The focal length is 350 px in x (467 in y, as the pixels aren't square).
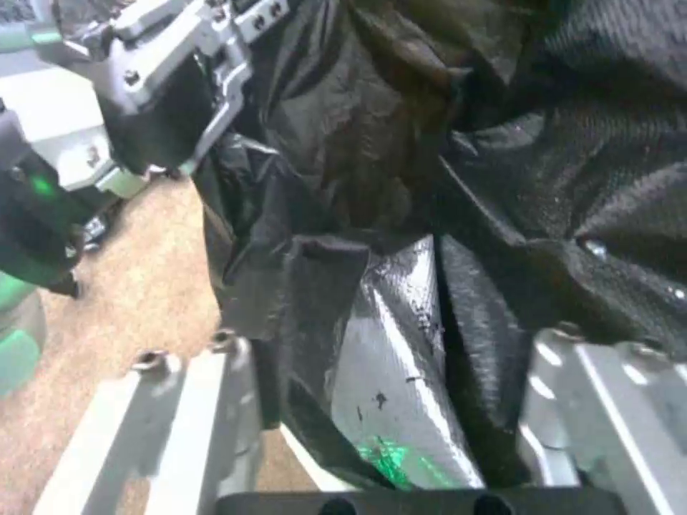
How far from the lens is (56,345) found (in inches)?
28.34

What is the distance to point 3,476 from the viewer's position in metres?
0.605

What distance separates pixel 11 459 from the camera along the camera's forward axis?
617mm

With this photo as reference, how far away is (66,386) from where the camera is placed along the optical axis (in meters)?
0.671

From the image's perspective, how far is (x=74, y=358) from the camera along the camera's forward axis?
69.8 centimetres

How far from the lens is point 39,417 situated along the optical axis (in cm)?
64.9

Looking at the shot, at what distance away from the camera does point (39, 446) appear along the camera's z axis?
24.45 inches

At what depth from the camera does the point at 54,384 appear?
2.221ft

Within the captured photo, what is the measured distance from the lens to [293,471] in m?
0.496
